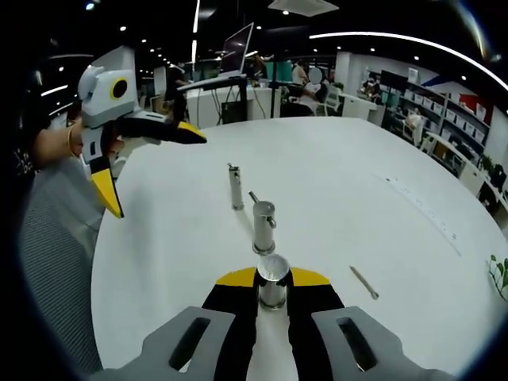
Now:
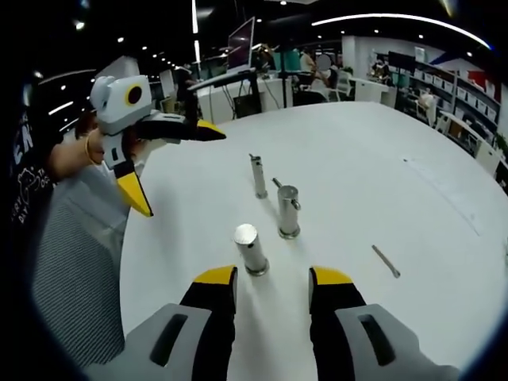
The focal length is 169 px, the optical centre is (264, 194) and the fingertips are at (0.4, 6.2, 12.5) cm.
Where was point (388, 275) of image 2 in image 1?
[366, 296]
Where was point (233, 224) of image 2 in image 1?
[207, 234]
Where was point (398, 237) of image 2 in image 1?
[378, 258]
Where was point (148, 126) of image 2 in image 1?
[129, 123]
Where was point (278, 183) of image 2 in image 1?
[254, 198]
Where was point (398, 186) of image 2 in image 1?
[379, 206]
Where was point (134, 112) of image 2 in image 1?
[117, 107]
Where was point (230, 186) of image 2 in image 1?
[206, 195]
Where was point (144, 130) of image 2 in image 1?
[125, 127]
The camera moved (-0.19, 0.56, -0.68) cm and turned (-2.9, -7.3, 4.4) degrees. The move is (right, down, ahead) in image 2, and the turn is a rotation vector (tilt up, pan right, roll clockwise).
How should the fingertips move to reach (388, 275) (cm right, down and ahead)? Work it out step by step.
In image 1: (366, 296)
Lens distortion: too large to triangulate
Depth by eye ~ 13.1 cm
Right of the camera ~ 13.5 cm
Down from the camera ~ 9.0 cm
From the fingertips = (right, down, depth) - fingertips = (13.5, 9.0, 13.1) - (0.4, 6.2, 12.5) = (13.1, 2.8, 0.6) cm
Between the fingers? no
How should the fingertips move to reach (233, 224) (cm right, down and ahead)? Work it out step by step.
In image 1: (207, 234)
Lens distortion: small
With the camera's turn undone = (207, 234) rotated by (2.9, 7.3, -4.4) degrees = (233, 227)
Shift in y = 227 - 224 = 3 px, too small to triangulate
Depth by eye ~ 21.4 cm
Right of the camera = (x - centre x) * depth / focal length = (233 - 264) * 21.4 / 169 = -3.9 cm
Down from the camera = (y - centre y) * depth / focal length = (224 - 194) * 21.4 / 169 = 3.8 cm
From the fingertips = (right, down, depth) - fingertips = (-3.9, 3.8, 21.4) - (0.4, 6.2, 12.5) = (-4.3, -2.4, 8.9) cm
Between the fingers? no
